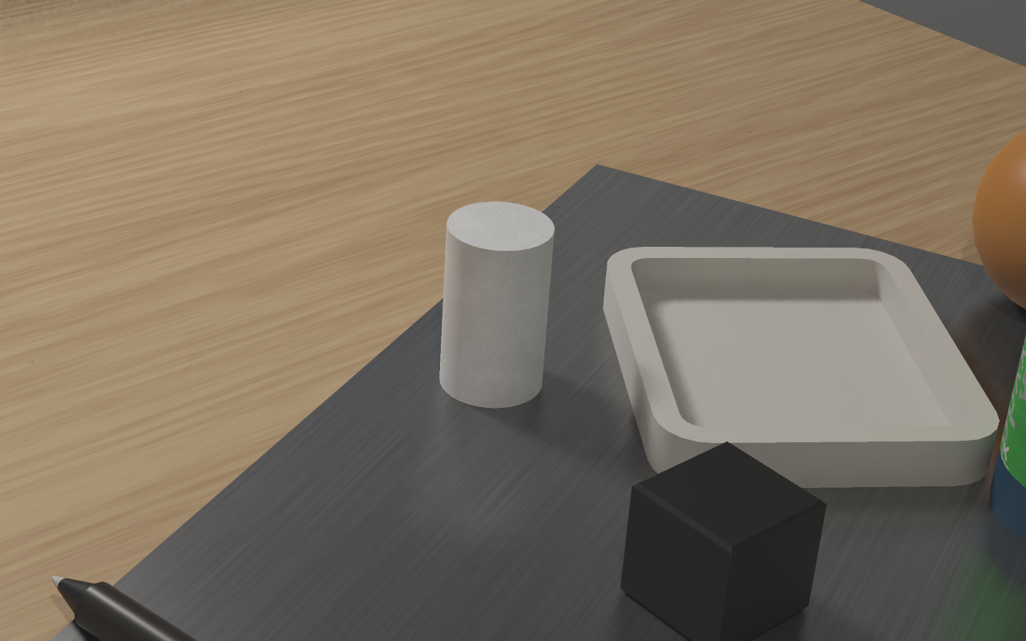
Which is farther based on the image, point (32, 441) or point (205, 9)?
point (205, 9)

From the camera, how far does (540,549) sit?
457 mm

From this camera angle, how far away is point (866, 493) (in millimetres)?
487

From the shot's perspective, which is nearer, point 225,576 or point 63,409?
point 225,576

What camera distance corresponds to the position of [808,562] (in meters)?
0.43

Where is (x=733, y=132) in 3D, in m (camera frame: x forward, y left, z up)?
(0.696, -0.084, 0.072)

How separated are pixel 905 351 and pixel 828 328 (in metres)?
0.03

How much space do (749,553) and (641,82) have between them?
35.3 centimetres

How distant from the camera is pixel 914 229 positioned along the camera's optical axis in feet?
2.08

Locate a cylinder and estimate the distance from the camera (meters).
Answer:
[495,303], 0.496 meters

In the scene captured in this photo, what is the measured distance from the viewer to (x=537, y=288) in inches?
19.64

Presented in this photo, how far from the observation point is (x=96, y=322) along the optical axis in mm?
545

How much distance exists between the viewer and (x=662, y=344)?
0.54 meters

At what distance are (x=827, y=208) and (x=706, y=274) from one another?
0.09 metres

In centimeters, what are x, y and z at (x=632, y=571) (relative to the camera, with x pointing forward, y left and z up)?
(43.8, -2.9, -6.0)

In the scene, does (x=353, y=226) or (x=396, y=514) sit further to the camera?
(x=353, y=226)

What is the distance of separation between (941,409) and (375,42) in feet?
1.07

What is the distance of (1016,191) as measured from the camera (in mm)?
550
